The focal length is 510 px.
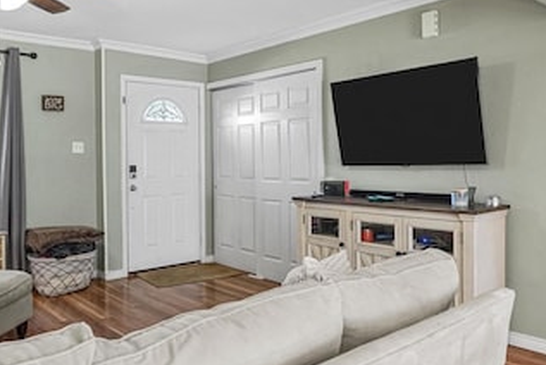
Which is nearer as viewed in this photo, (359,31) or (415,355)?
(415,355)

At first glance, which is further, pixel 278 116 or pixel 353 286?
pixel 278 116

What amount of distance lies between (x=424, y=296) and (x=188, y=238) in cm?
425

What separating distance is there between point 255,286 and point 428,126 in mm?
2219

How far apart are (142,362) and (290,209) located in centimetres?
383

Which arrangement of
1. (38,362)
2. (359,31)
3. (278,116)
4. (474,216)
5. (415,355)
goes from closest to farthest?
(38,362) → (415,355) → (474,216) → (359,31) → (278,116)

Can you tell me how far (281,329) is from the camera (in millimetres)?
1249

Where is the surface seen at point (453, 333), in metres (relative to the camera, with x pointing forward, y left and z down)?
(1.56, -0.54, 0.45)

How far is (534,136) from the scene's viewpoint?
318 centimetres

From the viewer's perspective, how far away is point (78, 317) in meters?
3.88

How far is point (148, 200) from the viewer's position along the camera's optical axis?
5334 millimetres

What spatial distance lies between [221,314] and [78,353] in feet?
1.19

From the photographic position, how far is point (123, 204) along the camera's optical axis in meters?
5.14

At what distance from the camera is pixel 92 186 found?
5142 mm

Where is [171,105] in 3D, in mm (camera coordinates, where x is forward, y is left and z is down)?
(5475, 1116, -847)

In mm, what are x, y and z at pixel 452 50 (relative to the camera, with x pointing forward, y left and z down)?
(3532, -1251, -926)

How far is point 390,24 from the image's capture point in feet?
12.7

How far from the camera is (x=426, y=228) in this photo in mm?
3230

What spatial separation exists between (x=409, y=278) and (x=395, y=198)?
218 cm

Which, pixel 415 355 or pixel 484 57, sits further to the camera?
pixel 484 57

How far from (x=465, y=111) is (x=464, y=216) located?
789mm

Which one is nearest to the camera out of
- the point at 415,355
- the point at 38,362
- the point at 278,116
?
the point at 38,362

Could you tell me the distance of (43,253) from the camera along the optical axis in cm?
443
